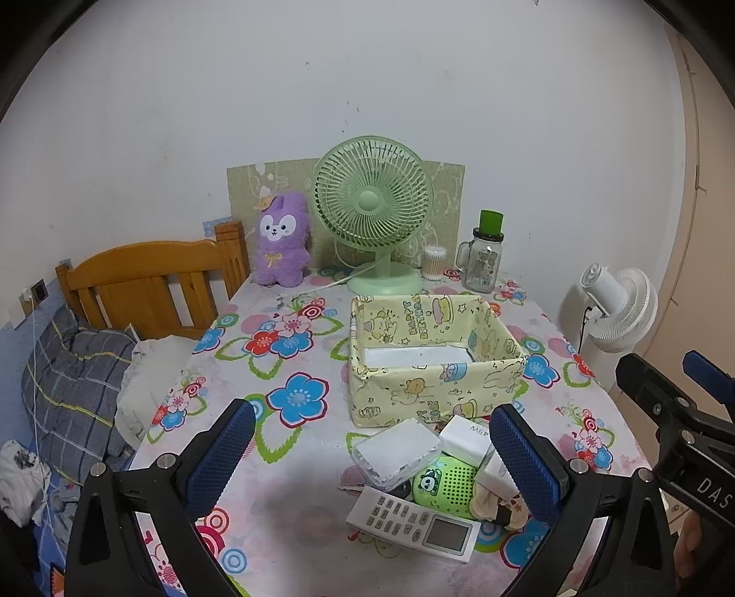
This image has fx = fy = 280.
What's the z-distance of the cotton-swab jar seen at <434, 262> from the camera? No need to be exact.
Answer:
Approximately 66 centimetres
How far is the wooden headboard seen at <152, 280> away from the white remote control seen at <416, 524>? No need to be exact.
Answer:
Approximately 92 centimetres
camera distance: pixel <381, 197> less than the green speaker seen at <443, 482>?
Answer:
No
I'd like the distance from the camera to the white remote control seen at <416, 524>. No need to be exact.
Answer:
Approximately 21 centimetres
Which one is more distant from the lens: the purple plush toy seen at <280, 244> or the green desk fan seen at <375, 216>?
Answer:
The purple plush toy
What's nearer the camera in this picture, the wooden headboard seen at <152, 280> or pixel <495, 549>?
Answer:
Pixel <495, 549>
